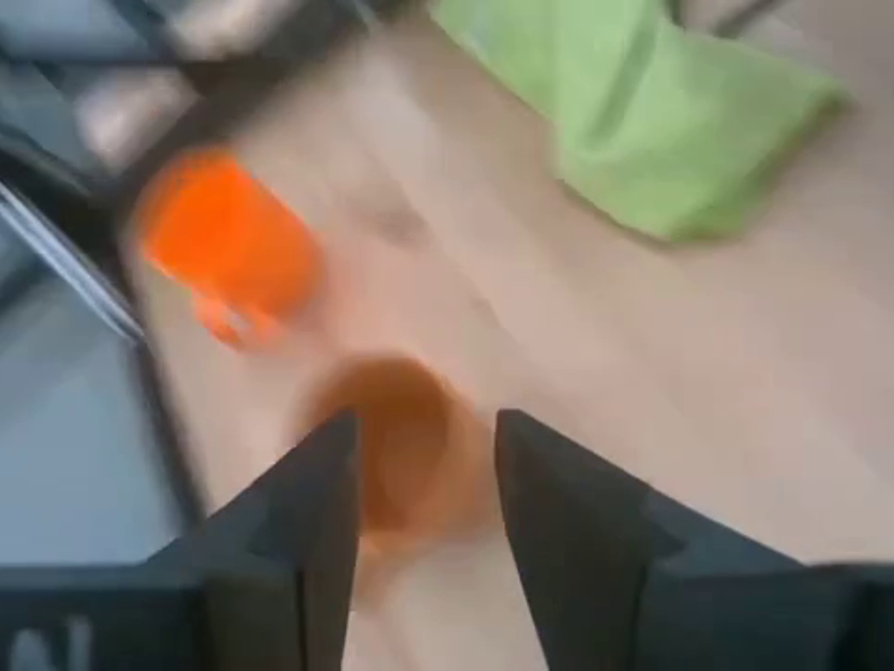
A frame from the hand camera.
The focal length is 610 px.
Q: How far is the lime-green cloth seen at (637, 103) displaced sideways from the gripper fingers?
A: 129 millimetres right
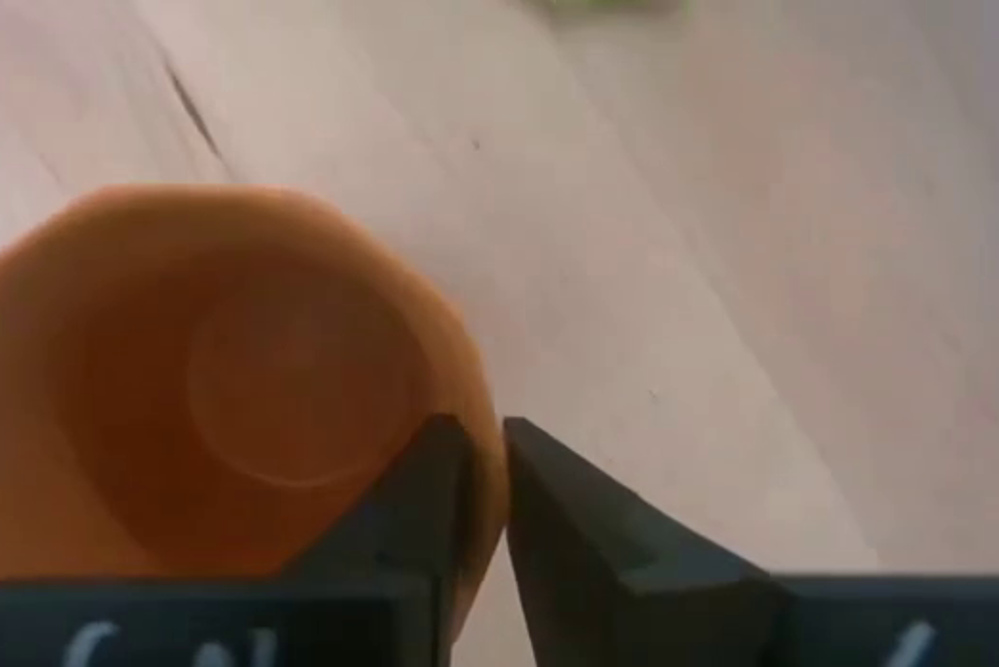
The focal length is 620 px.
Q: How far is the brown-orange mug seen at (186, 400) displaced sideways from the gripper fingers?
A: 74 millimetres left
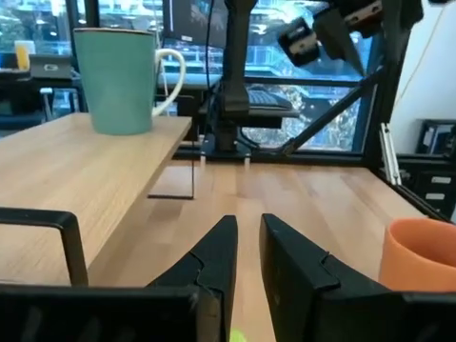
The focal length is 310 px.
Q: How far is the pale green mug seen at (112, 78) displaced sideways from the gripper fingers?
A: 137 millimetres left
